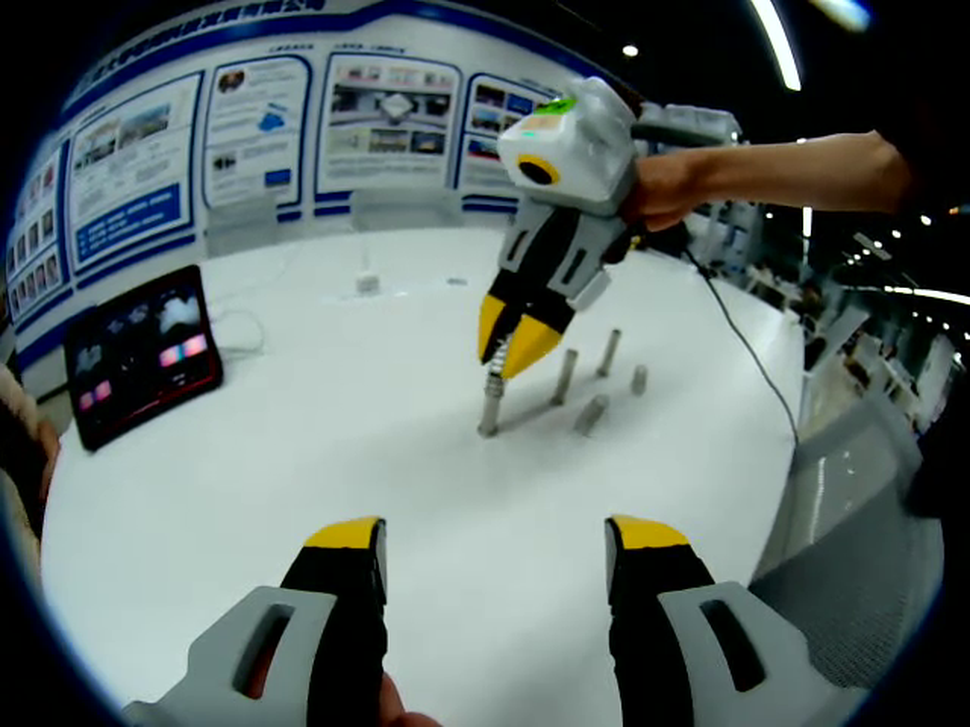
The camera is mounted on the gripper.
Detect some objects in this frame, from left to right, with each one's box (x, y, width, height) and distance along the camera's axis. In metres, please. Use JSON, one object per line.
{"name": "gray chair", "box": [206, 195, 73, 62], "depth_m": 1.246}
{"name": "gray chair", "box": [350, 188, 114, 44], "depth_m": 0.941}
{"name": "white power adapter", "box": [356, 270, 24, 25], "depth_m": 0.451}
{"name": "blue white poster", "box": [458, 74, 91, 118], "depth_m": 1.790}
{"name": "gray metal cylinder", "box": [477, 373, 28, 65], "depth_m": 0.258}
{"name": "gray metal cylinder", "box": [552, 348, 25, 58], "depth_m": 0.282}
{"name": "gray metal cylinder", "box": [574, 394, 35, 42], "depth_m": 0.286}
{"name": "gray metal cylinder", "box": [630, 365, 17, 32], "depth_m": 0.343}

